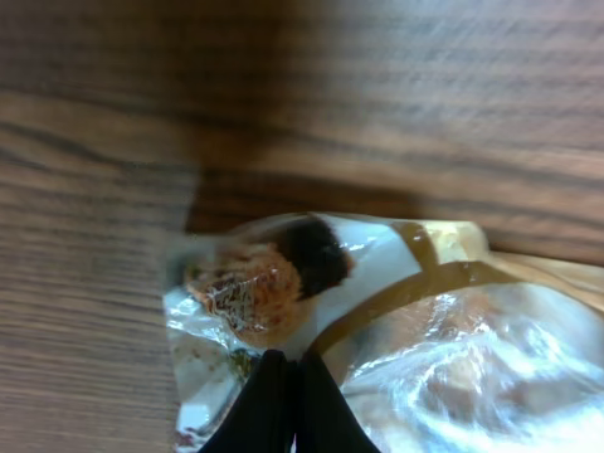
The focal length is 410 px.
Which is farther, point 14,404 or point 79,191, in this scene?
point 14,404

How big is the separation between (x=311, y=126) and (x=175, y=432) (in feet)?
0.380

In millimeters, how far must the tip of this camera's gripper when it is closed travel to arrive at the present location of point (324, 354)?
15

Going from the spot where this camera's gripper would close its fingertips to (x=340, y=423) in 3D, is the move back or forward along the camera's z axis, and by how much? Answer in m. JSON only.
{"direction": "back", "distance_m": 0.033}

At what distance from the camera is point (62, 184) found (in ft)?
0.313

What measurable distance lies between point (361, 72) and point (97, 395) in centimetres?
12.8

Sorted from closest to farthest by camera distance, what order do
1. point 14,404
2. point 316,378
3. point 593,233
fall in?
point 316,378 < point 593,233 < point 14,404

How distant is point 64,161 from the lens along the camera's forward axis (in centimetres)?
9.2

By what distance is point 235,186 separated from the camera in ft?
0.314

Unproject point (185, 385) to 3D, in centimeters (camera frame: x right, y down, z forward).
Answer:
(-3.6, 4.9, 12.4)

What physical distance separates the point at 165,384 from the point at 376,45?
0.115 meters

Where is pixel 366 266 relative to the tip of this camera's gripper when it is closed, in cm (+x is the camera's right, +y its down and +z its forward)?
(2.0, -2.4, 0.7)

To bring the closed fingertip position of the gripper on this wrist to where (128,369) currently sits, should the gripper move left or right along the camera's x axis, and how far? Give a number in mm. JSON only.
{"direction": "left", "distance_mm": 50}

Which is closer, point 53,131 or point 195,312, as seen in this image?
point 53,131

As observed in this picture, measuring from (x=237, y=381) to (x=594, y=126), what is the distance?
105 millimetres

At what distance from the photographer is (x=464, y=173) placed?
0.094 metres

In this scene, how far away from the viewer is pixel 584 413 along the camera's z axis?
11.8cm

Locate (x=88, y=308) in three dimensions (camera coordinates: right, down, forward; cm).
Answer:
(-6.1, 2.4, 11.4)

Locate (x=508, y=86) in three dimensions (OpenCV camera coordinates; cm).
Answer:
(4.2, -2.9, 8.5)

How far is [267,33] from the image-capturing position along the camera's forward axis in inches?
3.14

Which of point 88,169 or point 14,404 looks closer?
point 88,169

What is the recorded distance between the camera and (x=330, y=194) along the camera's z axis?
9.7 centimetres

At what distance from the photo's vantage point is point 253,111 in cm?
8.7

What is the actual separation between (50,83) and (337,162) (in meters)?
0.064

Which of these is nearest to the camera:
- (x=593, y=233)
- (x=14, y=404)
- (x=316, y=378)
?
(x=316, y=378)

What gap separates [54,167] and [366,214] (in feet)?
0.244

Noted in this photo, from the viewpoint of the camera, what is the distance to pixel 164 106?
3.41 inches
